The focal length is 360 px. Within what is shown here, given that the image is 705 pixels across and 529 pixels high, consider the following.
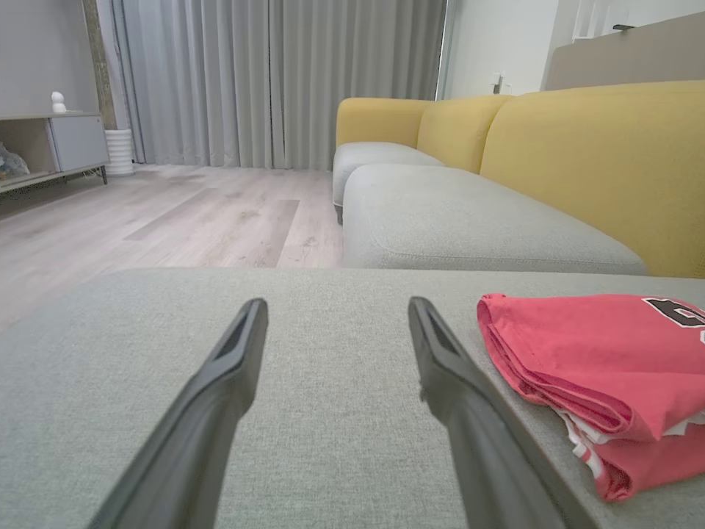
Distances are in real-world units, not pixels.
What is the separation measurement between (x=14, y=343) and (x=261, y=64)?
3.526 m

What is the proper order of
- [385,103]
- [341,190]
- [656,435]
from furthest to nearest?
[385,103] → [341,190] → [656,435]

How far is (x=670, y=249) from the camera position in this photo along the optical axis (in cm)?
70.0

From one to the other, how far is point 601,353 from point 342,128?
2.723 metres

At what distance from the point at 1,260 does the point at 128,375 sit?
1.536 meters

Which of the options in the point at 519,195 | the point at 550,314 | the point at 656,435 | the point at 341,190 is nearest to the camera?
the point at 656,435

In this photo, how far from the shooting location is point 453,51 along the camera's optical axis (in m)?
2.961

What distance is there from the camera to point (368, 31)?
3.200 meters

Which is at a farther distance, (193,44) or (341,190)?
(193,44)

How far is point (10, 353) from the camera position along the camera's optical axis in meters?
0.279

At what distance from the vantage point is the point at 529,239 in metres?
0.698

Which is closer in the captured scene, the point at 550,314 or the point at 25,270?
the point at 550,314

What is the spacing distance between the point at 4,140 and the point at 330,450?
280.7cm

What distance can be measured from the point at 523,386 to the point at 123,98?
4.070 meters

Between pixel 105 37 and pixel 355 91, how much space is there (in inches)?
87.21

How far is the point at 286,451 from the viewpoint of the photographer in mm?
202

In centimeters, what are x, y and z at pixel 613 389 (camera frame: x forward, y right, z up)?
(21.3, 15.6, -7.5)

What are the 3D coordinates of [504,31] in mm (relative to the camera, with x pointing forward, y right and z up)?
(2097, 862, 1326)

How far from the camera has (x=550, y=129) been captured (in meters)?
1.133

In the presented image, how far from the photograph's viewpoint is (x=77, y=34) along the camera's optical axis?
2.551 meters

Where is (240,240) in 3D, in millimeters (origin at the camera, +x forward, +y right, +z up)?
(1602, -506, 108)

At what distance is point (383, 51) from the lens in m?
3.262

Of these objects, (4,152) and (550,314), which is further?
(4,152)
